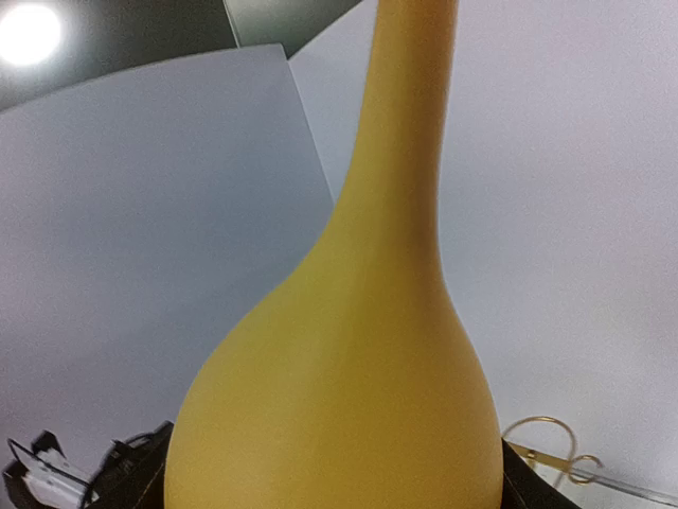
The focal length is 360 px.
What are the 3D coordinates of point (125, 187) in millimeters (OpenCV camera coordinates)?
(-387, -128, 603)

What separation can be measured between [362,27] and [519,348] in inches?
24.95

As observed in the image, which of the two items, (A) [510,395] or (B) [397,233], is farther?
(A) [510,395]

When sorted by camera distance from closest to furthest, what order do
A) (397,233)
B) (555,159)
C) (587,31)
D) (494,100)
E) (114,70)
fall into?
(397,233) → (587,31) → (555,159) → (494,100) → (114,70)

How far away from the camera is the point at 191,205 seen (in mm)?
675

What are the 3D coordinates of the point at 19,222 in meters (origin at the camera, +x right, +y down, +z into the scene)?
(-0.567, -0.060, 0.492)

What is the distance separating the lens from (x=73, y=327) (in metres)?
0.554

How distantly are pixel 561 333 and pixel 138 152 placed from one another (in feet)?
2.646

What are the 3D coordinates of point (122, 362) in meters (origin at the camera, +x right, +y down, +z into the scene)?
(-0.403, 0.206, 0.604)

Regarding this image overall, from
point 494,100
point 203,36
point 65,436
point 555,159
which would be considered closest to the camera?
point 555,159

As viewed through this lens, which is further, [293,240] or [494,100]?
[293,240]

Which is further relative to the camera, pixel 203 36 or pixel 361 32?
pixel 203 36

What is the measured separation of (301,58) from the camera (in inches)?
29.01

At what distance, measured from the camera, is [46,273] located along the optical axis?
20.63 inches

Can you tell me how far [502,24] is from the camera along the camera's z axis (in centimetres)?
38.1

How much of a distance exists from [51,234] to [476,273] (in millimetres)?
763

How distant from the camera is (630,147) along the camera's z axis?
0.314 m

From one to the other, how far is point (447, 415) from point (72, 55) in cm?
123.8

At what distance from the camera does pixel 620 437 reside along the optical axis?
16.67 inches

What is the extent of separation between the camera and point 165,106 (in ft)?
2.075

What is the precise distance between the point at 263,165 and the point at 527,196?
20.67 inches

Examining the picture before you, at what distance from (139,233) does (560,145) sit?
70.3cm

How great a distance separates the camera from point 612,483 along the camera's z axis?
434mm
